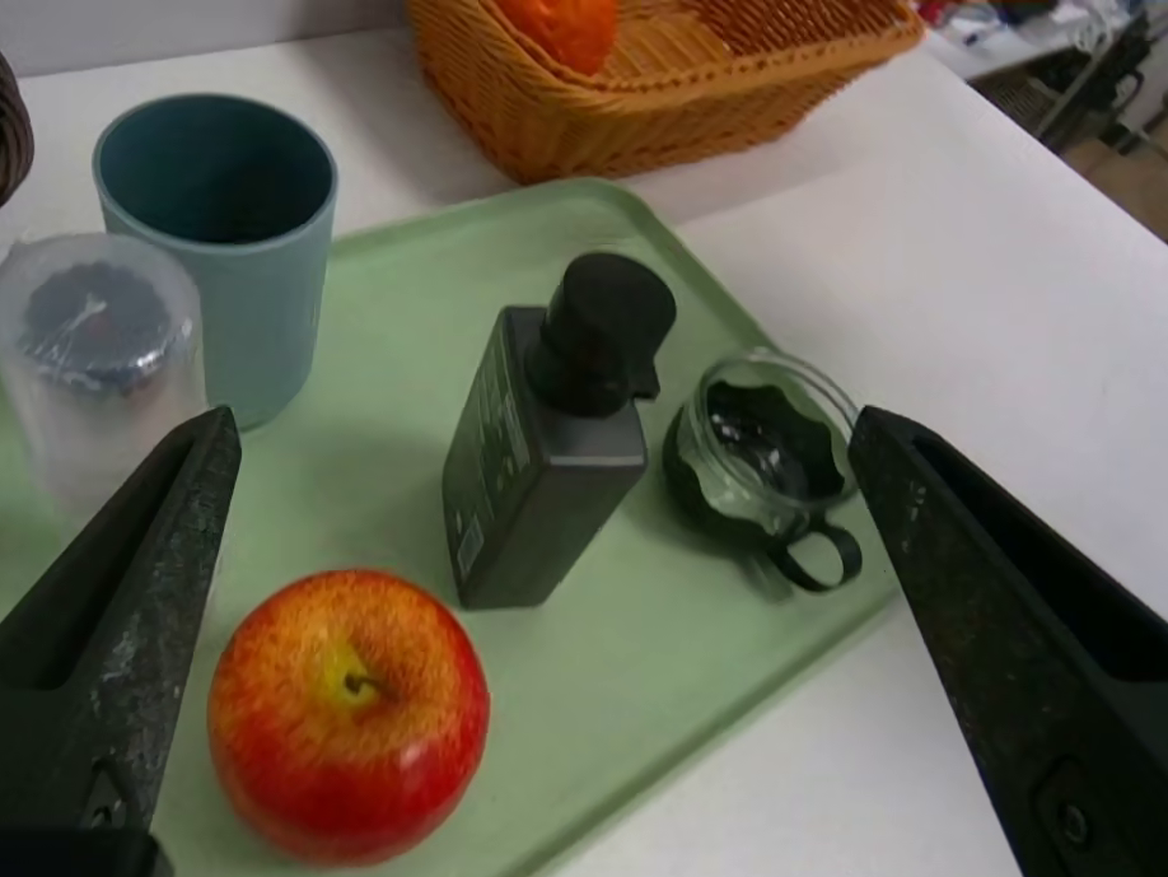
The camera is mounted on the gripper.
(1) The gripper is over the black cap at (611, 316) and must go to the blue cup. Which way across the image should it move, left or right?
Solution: Left
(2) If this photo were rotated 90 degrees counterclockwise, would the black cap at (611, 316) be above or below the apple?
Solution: Above
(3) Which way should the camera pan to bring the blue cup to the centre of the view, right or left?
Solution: Left
